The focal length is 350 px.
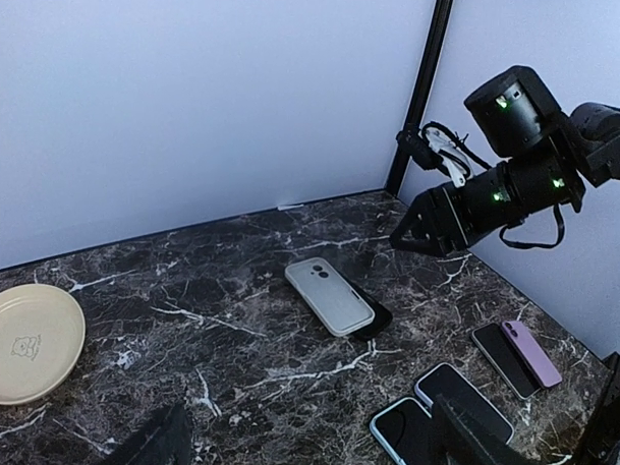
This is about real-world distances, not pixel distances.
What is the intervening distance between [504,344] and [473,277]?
18.5 cm

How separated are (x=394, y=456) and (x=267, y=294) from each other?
29.8 centimetres

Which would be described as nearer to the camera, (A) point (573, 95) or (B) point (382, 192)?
(A) point (573, 95)

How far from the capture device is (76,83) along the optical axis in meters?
0.40

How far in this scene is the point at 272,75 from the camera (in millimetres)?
591

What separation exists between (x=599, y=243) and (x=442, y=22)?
0.62 meters

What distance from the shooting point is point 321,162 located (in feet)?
2.54

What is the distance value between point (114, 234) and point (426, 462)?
60.4cm

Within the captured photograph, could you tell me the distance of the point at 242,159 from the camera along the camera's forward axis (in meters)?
0.66

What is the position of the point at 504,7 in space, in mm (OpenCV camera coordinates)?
(433, -499, 581)

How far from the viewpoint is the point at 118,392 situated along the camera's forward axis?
1.105 feet

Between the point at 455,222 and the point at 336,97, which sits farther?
the point at 336,97

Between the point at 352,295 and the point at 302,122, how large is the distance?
36.9 cm

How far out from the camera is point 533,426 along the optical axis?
14.78 inches

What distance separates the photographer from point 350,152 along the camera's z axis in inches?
32.10

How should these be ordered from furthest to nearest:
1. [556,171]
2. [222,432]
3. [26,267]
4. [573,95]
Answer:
[573,95] > [26,267] > [222,432] > [556,171]

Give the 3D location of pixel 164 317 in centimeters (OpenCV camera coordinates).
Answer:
(-20.1, 11.8, 44.4)

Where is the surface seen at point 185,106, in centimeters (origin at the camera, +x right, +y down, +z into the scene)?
(-20.5, -21.0, 53.0)

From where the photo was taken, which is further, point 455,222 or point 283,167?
point 283,167

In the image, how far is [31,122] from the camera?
1.260ft

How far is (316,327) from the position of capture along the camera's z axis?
48.7 centimetres

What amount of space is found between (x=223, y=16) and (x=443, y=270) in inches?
24.03

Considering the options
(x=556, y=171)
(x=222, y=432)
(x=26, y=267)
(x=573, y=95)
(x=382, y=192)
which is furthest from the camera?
(x=382, y=192)
